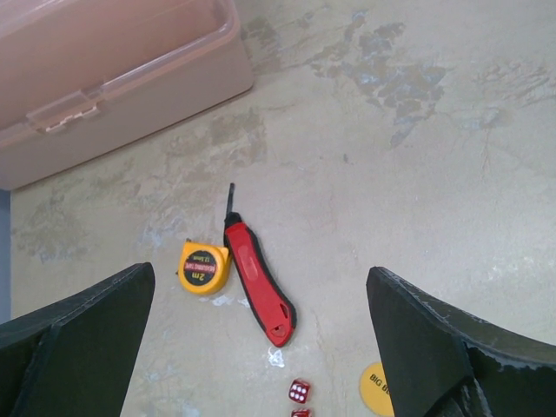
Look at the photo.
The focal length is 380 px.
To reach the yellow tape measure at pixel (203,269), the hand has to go left.
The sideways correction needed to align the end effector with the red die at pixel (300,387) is 28 mm to the right.
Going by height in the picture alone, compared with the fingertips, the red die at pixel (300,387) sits lower.
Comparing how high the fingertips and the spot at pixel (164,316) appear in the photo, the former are higher.
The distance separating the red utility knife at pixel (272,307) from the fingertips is 251 mm.
